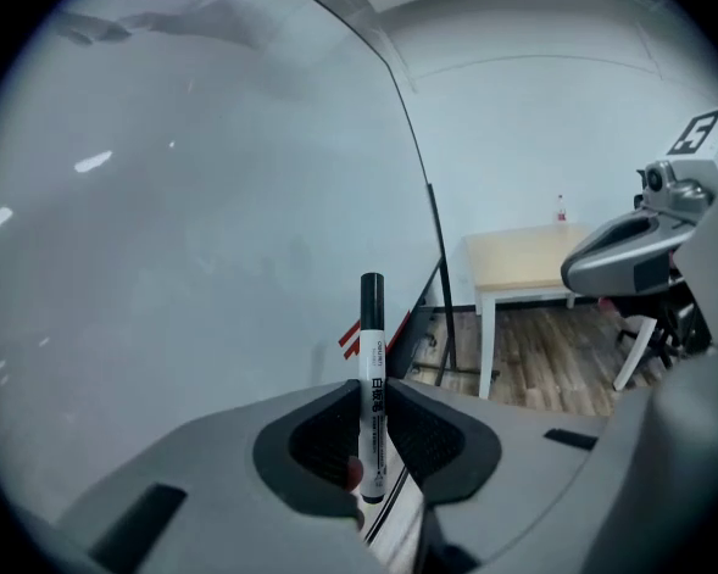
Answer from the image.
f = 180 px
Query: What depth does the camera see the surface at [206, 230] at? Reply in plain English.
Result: From the viewpoint of this photo, the surface at [206, 230] is 12.1 centimetres away.
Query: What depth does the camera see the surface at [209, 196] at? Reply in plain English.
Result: From the viewpoint of this photo, the surface at [209, 196] is 12.0 centimetres away.
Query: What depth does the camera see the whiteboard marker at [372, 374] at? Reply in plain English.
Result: From the viewpoint of this photo, the whiteboard marker at [372, 374] is 11.0 centimetres away.
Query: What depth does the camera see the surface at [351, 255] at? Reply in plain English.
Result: From the viewpoint of this photo, the surface at [351, 255] is 26.9 centimetres away.
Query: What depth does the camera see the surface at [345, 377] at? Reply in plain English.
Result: From the viewpoint of this photo, the surface at [345, 377] is 24.3 centimetres away.
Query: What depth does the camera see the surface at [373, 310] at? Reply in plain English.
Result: From the viewpoint of this photo, the surface at [373, 310] is 12.2 centimetres away.
